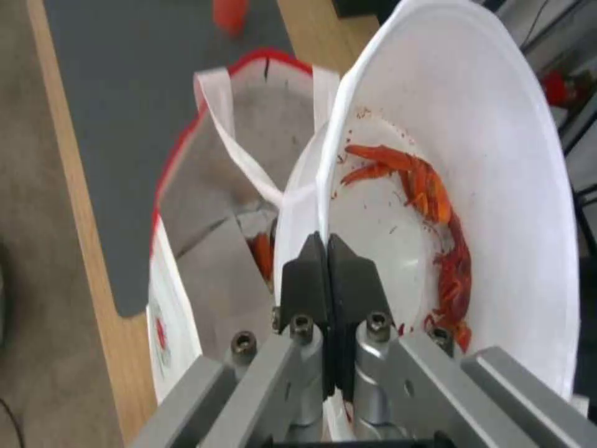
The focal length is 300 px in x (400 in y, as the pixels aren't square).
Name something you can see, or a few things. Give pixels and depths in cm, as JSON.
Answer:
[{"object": "white bowl", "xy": [498, 187], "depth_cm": 23.0}]

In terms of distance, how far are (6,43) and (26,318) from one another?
804mm

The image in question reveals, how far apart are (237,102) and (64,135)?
0.340 m

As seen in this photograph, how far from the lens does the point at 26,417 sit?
0.966m

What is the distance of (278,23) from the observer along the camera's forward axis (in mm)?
619

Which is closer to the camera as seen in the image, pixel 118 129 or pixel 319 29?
pixel 118 129

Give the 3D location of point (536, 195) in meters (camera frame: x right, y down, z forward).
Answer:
(0.171, -0.016, 0.216)

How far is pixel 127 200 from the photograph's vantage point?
44.9 cm

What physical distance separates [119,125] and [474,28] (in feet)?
1.582

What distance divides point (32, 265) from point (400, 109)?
52.11 inches

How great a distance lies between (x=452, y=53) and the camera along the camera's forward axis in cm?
19.4

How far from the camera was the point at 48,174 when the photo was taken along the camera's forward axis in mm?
1119

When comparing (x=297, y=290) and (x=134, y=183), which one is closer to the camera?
(x=297, y=290)

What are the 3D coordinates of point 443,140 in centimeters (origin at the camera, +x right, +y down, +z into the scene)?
(11.2, -4.9, 23.6)

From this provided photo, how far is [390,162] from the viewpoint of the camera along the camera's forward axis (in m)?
0.229

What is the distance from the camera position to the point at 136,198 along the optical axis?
0.453 metres

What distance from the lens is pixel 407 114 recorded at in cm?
22.5

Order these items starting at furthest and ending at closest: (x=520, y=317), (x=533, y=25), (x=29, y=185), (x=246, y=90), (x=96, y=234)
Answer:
1. (x=533, y=25)
2. (x=29, y=185)
3. (x=96, y=234)
4. (x=246, y=90)
5. (x=520, y=317)
